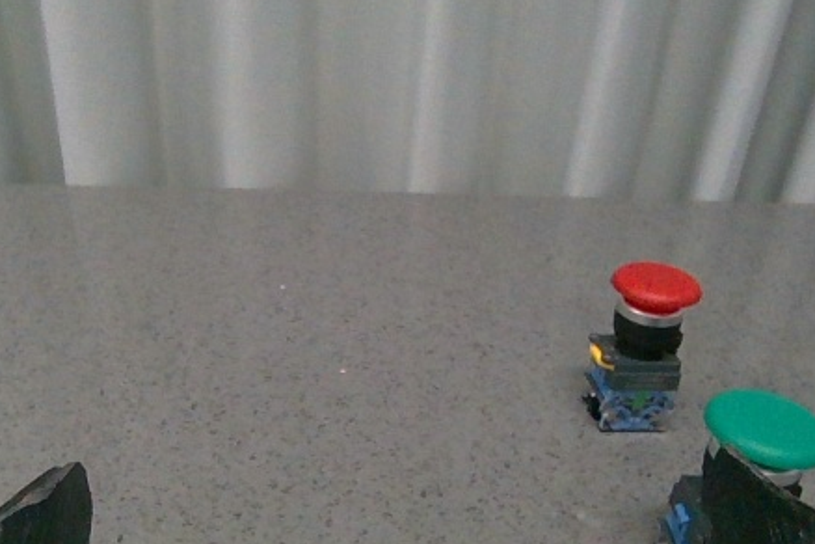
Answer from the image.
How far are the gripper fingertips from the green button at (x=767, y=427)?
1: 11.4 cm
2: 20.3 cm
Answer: 2
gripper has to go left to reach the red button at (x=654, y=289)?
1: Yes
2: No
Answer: 2
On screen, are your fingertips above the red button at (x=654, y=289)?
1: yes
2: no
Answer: 2
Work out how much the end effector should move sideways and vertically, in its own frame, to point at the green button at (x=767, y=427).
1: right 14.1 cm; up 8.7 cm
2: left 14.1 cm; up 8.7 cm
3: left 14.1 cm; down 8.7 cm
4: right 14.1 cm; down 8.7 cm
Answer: 4
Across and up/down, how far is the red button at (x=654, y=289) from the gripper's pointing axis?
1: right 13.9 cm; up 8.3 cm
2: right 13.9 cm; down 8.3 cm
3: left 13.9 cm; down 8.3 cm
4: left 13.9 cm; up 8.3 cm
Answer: 2
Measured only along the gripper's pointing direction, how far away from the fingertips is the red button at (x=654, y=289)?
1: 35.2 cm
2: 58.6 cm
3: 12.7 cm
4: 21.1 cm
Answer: 4
